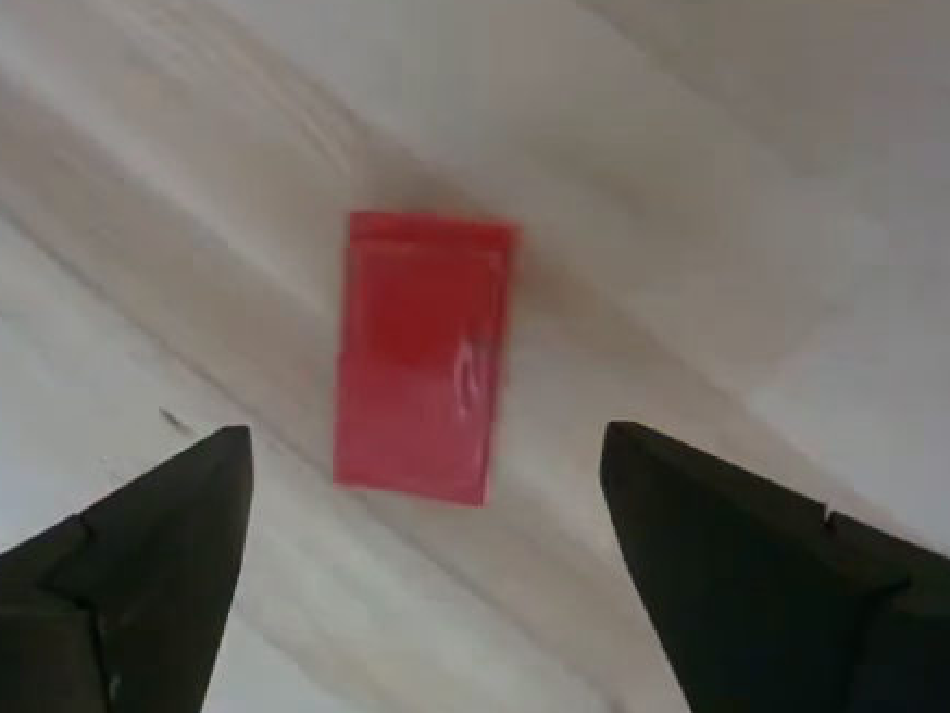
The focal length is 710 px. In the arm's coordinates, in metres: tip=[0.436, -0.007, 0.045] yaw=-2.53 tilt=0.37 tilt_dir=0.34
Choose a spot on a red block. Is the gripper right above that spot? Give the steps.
Red block: at (427, 261)
Where the gripper would land: (489, 380)
Gap right in the picture: about -0.014 m
Gap up in the picture: about 0.024 m
Picture right, in the arm's axes = (cos(yaw), sin(yaw)) = (cos(-2.53), sin(-2.53)) = (-0.819, -0.574)
Picture up, in the arm's axes = (-sin(yaw), cos(yaw)) = (0.574, -0.819)
Move = gap right * picture right + gap up * picture up = -0.014 * (-0.819, -0.574) + 0.024 * (0.574, -0.819) = (0.025, -0.012) m
New position = tip + move = (0.436, -0.007) + (0.025, -0.012) = (0.461, -0.019) m
Length of the move = sqrt(0.025^2 + (-0.012)^2) = 0.028 m
Lined up (within 0.02 m)? 0.028 >= 0.02, so no
